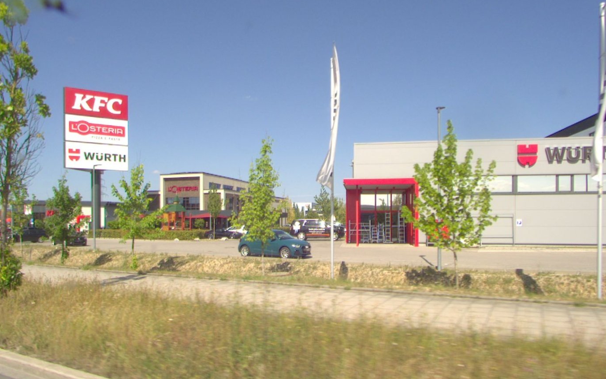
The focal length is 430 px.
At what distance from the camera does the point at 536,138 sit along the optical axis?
28.2 meters

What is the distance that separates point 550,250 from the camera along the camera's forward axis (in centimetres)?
2517

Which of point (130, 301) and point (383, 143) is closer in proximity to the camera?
point (130, 301)

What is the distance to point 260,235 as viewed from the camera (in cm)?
1579

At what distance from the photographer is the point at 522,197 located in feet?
92.5

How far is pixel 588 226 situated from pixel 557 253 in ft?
20.2

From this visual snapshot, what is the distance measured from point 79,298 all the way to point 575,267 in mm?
17823

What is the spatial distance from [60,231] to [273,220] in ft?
45.9

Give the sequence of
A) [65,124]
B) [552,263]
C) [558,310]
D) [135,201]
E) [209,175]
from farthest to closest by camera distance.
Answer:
1. [209,175]
2. [65,124]
3. [135,201]
4. [552,263]
5. [558,310]

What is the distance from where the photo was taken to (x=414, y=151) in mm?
29238

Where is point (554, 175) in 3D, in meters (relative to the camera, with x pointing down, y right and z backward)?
(-0.78, 15.84, -28.08)

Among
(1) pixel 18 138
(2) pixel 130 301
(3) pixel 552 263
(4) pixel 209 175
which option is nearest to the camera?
(2) pixel 130 301

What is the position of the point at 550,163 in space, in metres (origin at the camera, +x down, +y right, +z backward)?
(-1.55, 15.57, -28.06)

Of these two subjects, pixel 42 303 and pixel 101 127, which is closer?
pixel 42 303

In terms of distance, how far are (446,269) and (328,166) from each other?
710 centimetres

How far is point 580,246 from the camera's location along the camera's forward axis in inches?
1086

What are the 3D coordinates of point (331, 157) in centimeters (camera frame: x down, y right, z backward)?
(-88, 82, -1276)

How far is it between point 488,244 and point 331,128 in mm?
18896

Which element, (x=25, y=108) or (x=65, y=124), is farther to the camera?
(x=65, y=124)

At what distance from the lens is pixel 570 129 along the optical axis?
63346 millimetres

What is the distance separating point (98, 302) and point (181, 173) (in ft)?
213

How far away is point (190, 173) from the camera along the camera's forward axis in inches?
2707

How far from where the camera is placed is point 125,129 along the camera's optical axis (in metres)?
61.7
